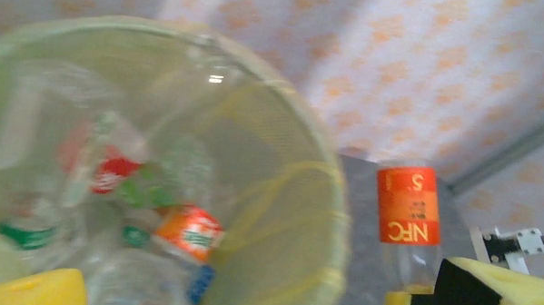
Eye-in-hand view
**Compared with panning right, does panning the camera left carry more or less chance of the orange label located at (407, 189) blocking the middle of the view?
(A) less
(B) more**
A

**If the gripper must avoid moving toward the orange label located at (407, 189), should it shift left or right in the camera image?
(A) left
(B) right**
A

